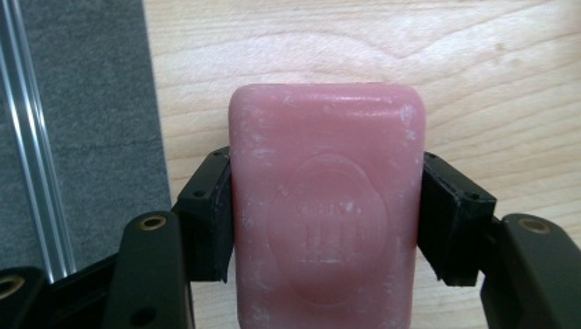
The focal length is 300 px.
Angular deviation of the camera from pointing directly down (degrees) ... 7
